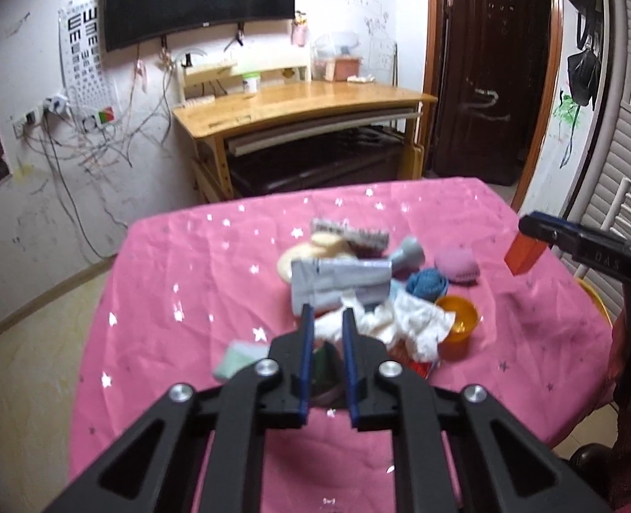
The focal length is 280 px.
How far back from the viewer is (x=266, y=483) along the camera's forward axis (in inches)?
5.31

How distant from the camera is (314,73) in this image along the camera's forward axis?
1366mm

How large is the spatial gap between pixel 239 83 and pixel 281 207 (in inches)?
48.24

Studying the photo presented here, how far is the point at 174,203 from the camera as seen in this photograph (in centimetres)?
138.5

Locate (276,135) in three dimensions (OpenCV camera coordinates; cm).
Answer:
(-13.2, -39.9, 84.9)

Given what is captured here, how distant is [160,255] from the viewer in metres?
0.304

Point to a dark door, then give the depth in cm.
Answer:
[489,71], 134.9 cm

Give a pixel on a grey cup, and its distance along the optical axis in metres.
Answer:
[410, 251], 0.260 metres

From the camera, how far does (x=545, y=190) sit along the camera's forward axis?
1166 mm

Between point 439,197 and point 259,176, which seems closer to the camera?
point 439,197

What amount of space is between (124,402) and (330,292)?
0.202m

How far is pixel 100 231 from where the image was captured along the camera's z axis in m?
1.188

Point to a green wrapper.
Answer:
(239, 356)

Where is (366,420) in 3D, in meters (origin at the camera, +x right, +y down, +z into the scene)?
(0.013, 0.044, 0.065)

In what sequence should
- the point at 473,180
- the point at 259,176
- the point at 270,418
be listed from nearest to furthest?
the point at 270,418, the point at 473,180, the point at 259,176

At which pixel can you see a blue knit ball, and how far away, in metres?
[426, 282], 0.227 metres

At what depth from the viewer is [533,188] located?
1.231 m

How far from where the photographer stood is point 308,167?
3.513ft

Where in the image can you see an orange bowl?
(457, 323)

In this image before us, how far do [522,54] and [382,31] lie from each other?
108.1cm

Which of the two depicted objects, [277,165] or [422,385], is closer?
[422,385]

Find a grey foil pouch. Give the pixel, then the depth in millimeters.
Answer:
[336, 278], 206 millimeters

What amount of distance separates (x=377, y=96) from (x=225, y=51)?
808 millimetres
